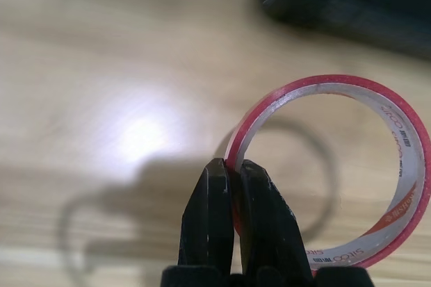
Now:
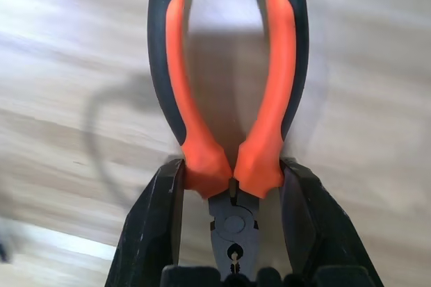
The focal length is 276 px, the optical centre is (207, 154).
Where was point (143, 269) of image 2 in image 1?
on the gripper
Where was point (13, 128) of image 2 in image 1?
out of view
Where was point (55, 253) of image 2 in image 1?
out of view
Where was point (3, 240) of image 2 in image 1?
out of view
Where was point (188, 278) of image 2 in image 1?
on the gripper
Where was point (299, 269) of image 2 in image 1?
on the gripper
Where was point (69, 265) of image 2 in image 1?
out of view
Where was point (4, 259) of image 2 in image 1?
out of view
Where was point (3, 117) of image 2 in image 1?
out of view
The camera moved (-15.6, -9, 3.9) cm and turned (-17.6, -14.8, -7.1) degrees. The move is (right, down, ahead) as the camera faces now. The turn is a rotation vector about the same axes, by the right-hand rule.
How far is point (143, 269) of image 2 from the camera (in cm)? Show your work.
Same point in image 1: it moves with the camera, so can't triangulate
Depth ≈ 6.8 cm
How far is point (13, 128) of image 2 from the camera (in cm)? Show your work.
Same point in image 1: out of view, so can't triangulate
Depth ≈ 12.2 cm
